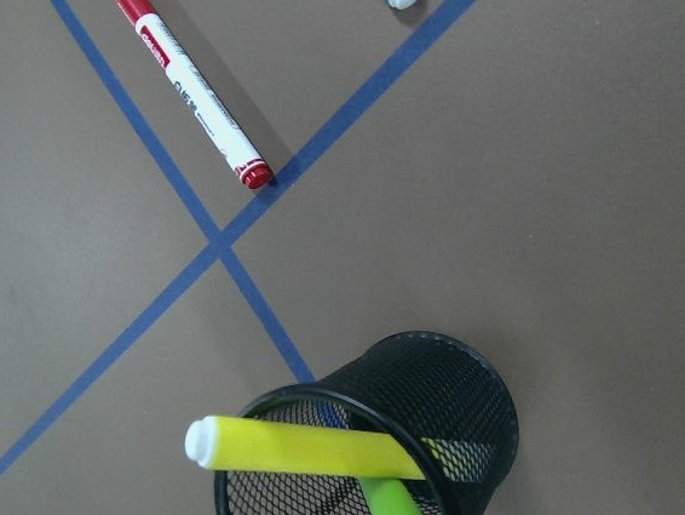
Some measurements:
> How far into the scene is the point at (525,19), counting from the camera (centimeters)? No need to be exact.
It's about 22 centimeters away.
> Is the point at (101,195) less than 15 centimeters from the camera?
Nope
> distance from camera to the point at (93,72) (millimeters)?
I'd estimate 339 millimeters.
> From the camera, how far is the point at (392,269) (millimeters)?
Looks like 260 millimeters.
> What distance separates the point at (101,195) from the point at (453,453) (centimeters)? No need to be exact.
27 centimeters or so.
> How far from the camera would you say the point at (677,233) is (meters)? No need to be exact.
About 0.21 meters from the camera.
